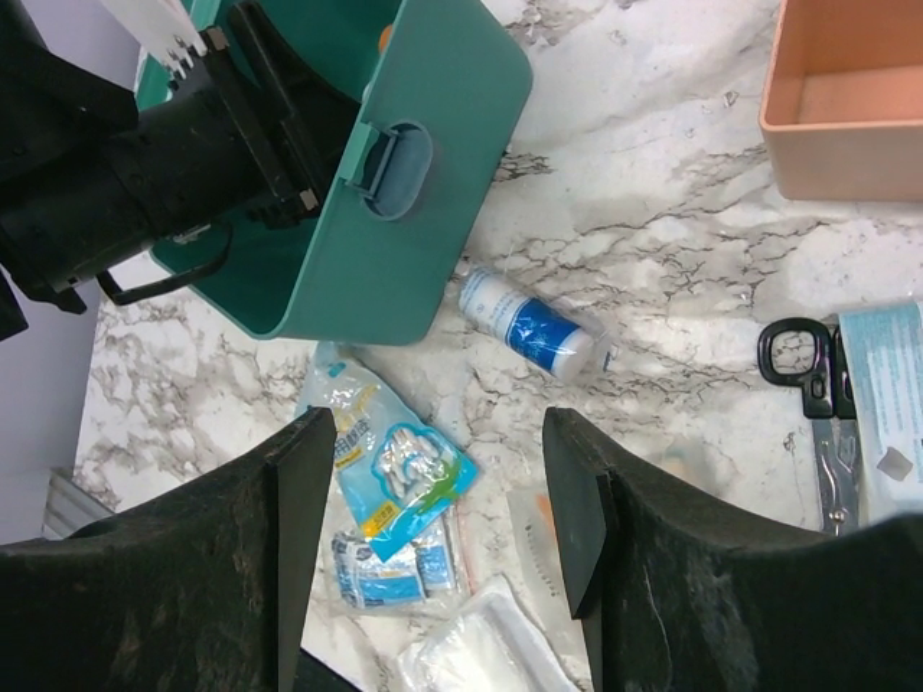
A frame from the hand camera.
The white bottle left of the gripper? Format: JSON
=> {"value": false}
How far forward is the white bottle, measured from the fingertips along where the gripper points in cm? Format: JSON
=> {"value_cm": 13}
